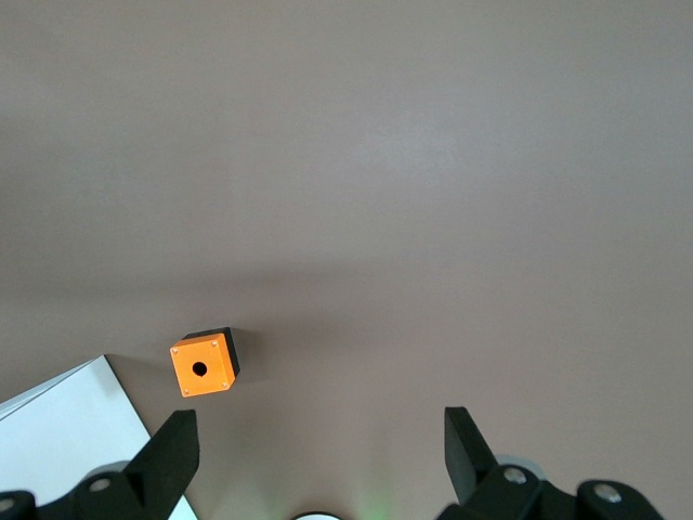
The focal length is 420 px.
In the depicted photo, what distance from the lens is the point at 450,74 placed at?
0.595 metres

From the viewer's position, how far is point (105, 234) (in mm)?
641

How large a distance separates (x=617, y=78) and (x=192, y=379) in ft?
2.454

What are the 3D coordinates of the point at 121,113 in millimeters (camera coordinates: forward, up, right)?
(612, 219, -335)

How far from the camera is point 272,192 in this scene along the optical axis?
0.626 meters

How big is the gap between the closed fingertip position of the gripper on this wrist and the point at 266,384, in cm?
54.4

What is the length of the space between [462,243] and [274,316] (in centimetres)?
31.1

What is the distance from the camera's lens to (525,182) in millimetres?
617

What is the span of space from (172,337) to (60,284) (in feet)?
0.638

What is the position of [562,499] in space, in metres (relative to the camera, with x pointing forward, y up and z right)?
(0.102, -0.058, 0.052)

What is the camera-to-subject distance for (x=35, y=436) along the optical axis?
49.0 centimetres

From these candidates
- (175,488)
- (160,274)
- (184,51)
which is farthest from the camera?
(160,274)

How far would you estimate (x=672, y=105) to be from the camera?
1.951 feet

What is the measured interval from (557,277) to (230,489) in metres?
0.638

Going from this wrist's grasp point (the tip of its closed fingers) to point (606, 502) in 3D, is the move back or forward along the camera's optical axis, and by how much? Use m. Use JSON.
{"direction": "back", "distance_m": 0.073}

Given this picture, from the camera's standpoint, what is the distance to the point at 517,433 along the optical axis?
68.1cm

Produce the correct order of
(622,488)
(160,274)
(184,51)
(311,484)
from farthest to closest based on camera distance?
(311,484) > (160,274) > (184,51) > (622,488)

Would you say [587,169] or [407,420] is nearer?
[587,169]

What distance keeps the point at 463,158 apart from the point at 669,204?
12.40 inches

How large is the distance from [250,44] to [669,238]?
2.237 ft

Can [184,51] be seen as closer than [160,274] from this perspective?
Yes

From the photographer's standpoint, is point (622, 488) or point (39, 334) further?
point (39, 334)

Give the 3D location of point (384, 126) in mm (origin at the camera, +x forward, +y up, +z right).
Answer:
(608, 197, 52)

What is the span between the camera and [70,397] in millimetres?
562

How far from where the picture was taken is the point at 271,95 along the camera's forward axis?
0.604m

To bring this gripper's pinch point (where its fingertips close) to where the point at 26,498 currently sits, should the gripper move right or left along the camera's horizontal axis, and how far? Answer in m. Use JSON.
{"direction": "left", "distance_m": 0.064}

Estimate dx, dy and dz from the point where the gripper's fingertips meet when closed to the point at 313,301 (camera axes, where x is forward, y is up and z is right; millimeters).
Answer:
(488, -2, -45)
